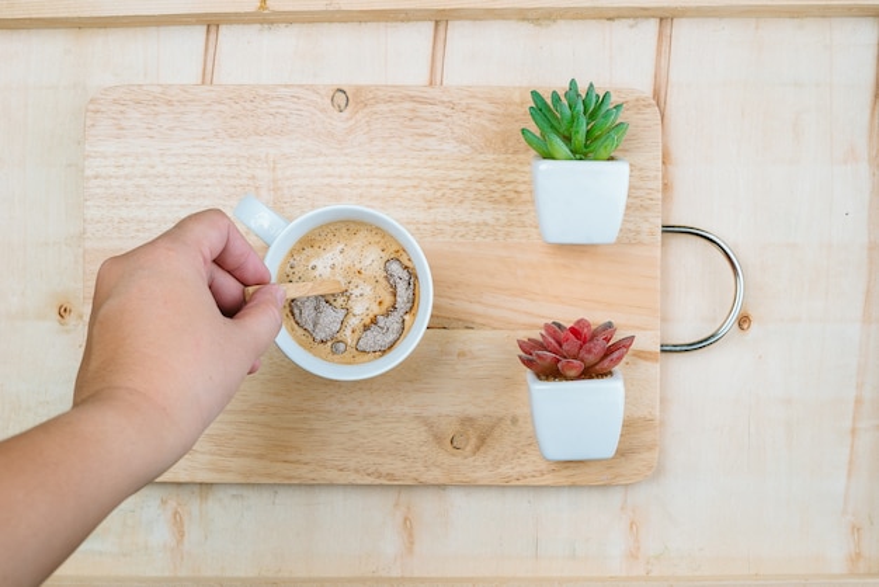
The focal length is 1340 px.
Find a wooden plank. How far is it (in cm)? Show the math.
Pixel: (455, 242)
Endpoints: (89, 124), (657, 398)
Span in the image = sqrt((657 - 89)**2 + (398 - 124)**2) = 631 px
Real span ~ 34.9 cm
Distance = focal length * real span / span in the image = 1340 * 34.9 / 631 = 74.1 cm
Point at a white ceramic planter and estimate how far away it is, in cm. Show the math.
Pixel: (577, 416)
Endpoints: (531, 416), (622, 416)
Span in the image = 622 - 531 = 91 px
Real span ~ 4.8 cm
Distance = focal length * real span / span in the image = 1340 * 4.8 / 91 = 70.7 cm
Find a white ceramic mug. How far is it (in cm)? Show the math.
Pixel: (295, 232)
Endpoints: (252, 195), (406, 355)
Span in the image = sqrt((406 - 252)**2 + (355 - 195)**2) = 222 px
Real span ~ 11.7 cm
Distance = focal length * real span / span in the image = 1340 * 11.7 / 222 = 70.6 cm
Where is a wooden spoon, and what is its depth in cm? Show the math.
Pixel: (303, 288)
Endpoints: (245, 292), (343, 287)
Span in the image = sqrt((343 - 245)**2 + (292 - 287)**2) = 98 px
Real span ~ 5.1 cm
Distance = focal length * real span / span in the image = 1340 * 5.1 / 98 = 69.7 cm
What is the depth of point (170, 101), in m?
0.74
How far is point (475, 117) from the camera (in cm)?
74.2
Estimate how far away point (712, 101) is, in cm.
76.0
